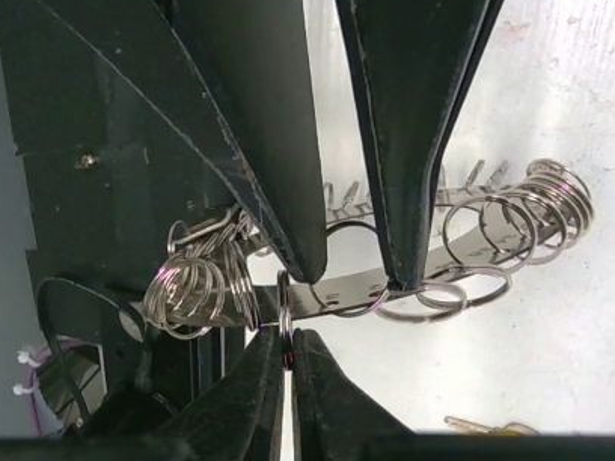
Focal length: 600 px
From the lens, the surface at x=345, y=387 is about 99mm away.
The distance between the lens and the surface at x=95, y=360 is 413mm.
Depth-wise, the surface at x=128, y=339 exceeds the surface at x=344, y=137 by 78mm.
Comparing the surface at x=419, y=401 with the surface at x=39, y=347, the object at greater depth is the surface at x=39, y=347.
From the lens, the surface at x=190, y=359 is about 378mm away.
